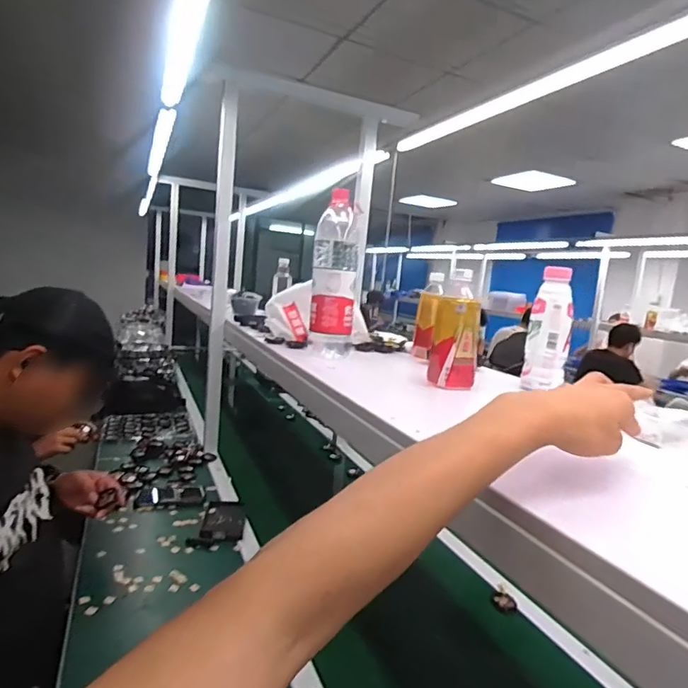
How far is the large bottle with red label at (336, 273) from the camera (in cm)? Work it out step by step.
Endpoints: (339, 188), (330, 357)
Physical size ≈ 32.4 cm
Size in pixels = √((339 - 330)² + (357 - 188)²) = 169 px
Focal length ≈ 490 px
Depth = focal length · physical size / size in pixels = 490 · 32.4 / 169 = 93.9 cm
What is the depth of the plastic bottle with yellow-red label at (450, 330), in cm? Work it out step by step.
Endpoints: (463, 269), (449, 389)
Physical size ≈ 18.8 cm
Size in pixels = √((463 - 449)² + (389 - 269)²) = 121 px
Depth = focal length · physical size / size in pixels = 490 · 18.8 / 121 = 76.1 cm
